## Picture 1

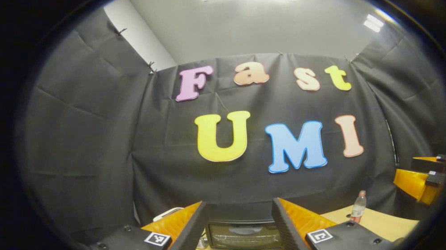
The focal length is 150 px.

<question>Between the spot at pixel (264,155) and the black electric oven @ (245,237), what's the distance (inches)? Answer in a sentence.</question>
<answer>It comes to 19.9 inches.</answer>
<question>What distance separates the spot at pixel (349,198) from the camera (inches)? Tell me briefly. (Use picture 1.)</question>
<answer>Approximately 19.1 inches.</answer>
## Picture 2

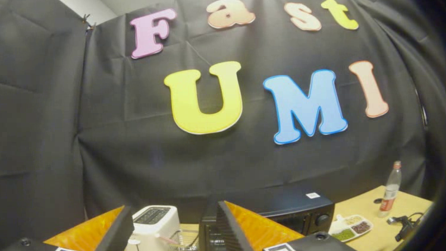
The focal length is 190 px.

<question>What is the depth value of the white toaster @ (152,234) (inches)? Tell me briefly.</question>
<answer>Estimated at 15.9 inches.</answer>
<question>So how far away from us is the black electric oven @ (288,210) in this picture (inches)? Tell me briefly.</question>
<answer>16.3 inches, roughly.</answer>
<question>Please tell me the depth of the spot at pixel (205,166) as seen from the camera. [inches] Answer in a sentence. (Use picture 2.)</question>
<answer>The camera is 29.9 inches from the spot at pixel (205,166).</answer>
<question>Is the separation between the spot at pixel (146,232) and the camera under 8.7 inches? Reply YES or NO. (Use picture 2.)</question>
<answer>NO</answer>
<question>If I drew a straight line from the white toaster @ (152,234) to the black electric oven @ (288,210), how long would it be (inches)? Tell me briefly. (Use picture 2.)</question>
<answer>About 13.9 inches.</answer>
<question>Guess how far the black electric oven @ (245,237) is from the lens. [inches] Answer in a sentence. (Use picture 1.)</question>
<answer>I'd estimate 14.1 inches.</answer>
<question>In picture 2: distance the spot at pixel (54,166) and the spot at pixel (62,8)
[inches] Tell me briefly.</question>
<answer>Somewhere around 50.0 inches.</answer>
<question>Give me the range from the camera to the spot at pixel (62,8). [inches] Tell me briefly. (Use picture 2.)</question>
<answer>Depth: 29.2 inches.</answer>
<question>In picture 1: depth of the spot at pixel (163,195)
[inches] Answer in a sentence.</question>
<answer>It's about 30.8 inches away.</answer>
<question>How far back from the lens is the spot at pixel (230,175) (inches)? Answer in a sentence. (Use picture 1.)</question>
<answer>Its depth is about 29.6 inches.</answer>
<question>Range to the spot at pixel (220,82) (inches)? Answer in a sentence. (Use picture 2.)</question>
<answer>The camera is 32.3 inches from the spot at pixel (220,82).</answer>
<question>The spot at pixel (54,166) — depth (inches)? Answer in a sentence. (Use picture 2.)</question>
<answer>That's 22.6 inches.</answer>
